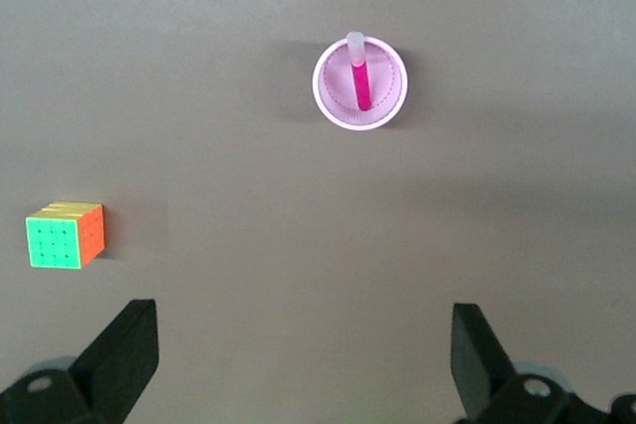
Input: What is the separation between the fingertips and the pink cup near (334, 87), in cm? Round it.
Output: 42cm
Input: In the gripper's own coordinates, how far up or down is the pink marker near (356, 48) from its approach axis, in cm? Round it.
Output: 12cm up
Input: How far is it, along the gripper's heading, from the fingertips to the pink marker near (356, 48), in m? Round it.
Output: 0.31m
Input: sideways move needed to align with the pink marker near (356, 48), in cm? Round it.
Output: 3cm to the right
